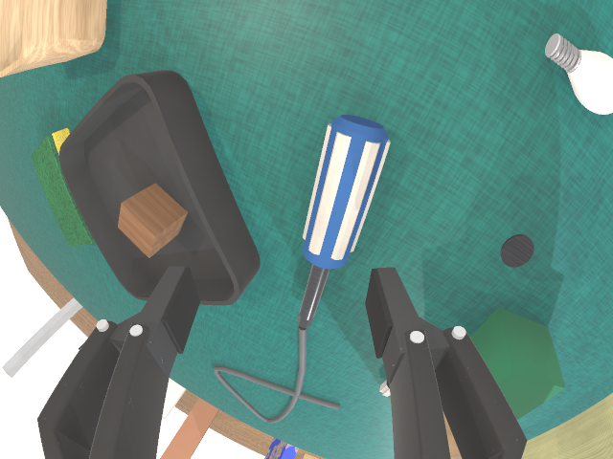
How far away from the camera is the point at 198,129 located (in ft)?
0.471

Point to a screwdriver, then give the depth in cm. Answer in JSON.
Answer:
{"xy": [340, 200], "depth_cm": 11.7}

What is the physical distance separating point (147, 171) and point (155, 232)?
0.051 metres

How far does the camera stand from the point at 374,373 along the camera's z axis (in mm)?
210

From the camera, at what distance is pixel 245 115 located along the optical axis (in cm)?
13.8

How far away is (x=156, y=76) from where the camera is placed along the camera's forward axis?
122mm

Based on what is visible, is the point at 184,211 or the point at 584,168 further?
the point at 184,211

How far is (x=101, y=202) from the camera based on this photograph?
212mm

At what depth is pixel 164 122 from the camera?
0.122 metres

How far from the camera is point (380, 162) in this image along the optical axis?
0.114 metres

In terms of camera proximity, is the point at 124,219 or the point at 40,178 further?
the point at 40,178

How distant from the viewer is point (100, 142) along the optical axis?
0.180 metres

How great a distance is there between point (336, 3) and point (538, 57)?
91 millimetres

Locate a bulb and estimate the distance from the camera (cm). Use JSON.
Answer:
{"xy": [583, 74], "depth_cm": 6.0}

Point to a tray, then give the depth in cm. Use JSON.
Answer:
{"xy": [142, 159], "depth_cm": 17.3}

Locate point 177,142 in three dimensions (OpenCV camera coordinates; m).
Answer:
(-0.065, -0.044, 0.129)

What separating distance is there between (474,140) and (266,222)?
0.120 metres

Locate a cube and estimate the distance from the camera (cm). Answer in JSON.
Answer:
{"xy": [519, 360], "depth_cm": 11.1}

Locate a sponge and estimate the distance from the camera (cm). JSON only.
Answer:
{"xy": [59, 189], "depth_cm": 19.7}

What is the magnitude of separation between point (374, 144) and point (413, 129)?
2.9 cm

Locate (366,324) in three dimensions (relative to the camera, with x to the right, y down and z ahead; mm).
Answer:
(40, 64, 183)

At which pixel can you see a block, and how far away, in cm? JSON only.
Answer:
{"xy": [150, 219], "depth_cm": 16.0}

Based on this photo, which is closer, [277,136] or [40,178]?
[277,136]
